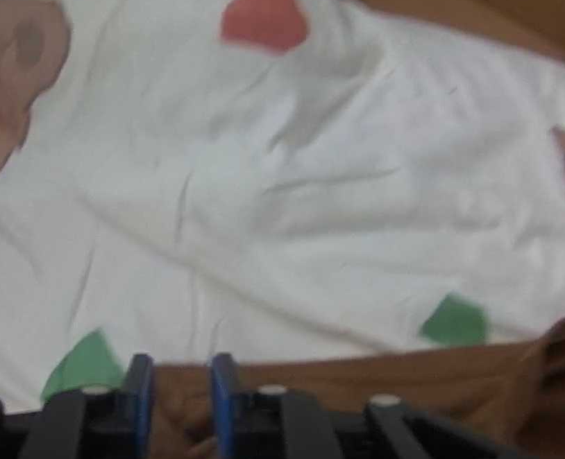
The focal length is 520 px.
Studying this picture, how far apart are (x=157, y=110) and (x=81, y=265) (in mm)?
105

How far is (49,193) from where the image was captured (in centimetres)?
26.8

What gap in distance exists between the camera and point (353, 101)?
35.8 cm

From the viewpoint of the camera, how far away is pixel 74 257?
254 mm

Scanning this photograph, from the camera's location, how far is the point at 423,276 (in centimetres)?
30.2

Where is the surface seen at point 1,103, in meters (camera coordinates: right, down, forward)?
(-0.172, -0.081, 0.280)

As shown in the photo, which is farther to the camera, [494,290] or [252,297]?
[494,290]

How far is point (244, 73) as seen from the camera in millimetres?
313

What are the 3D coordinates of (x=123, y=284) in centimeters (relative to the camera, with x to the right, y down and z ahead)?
(-8.1, 2.8, 25.4)

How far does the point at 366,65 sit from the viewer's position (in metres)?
0.379

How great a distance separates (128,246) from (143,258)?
0.035 feet

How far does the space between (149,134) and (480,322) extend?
228 millimetres

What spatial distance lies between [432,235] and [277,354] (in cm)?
12.9

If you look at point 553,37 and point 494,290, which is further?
point 553,37

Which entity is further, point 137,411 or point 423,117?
point 423,117

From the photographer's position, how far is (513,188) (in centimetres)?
35.3

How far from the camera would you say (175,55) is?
0.989ft

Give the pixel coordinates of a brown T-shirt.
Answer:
[495, 401]

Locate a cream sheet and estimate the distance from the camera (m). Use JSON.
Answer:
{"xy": [184, 187], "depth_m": 0.286}
